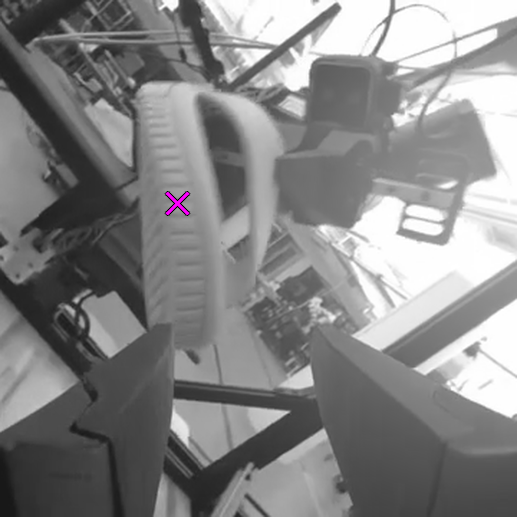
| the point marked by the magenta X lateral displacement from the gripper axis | Left 21 mm. |
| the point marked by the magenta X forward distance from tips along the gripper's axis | 89 mm. |
